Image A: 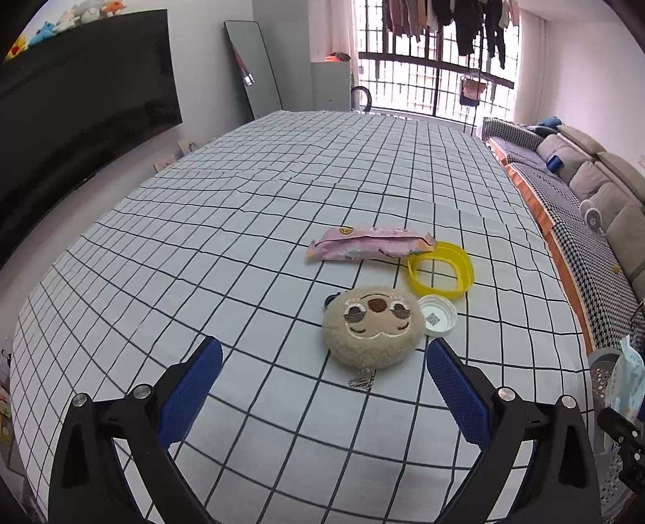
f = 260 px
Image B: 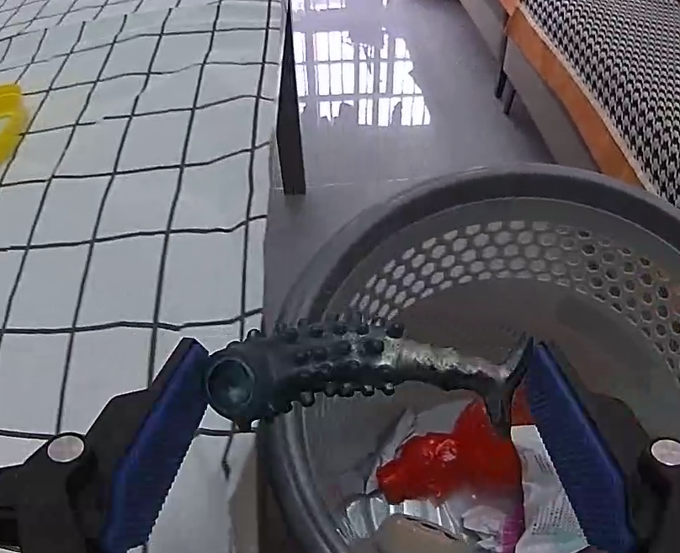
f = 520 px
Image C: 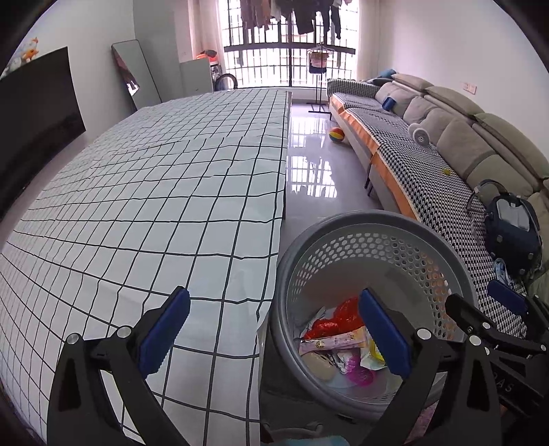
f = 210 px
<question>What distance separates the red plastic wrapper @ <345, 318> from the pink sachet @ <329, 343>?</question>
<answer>around 0.063 m</answer>
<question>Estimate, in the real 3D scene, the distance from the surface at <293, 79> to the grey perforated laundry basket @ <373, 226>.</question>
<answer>around 3.912 m</answer>
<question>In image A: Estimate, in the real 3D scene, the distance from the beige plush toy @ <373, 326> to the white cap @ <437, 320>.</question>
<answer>around 0.085 m</answer>
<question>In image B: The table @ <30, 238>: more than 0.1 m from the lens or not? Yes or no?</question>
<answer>yes</answer>
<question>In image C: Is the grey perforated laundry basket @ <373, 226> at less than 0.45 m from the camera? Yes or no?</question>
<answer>yes</answer>
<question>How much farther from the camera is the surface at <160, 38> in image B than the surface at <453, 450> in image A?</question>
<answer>0.195 m</answer>
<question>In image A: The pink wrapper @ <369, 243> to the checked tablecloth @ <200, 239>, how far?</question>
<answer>around 0.218 m</answer>
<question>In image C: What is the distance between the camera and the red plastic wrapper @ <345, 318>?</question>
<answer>around 0.363 m</answer>
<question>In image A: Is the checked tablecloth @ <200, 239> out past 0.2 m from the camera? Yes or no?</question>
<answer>yes</answer>
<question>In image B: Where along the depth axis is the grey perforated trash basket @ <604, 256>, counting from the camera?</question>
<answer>around 0.296 m</answer>
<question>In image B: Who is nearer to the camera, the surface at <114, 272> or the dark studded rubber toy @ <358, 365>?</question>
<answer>the dark studded rubber toy @ <358, 365></answer>
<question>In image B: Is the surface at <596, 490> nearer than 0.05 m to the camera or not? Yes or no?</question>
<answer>no</answer>
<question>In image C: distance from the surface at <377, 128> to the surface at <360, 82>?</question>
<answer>around 1.668 m</answer>
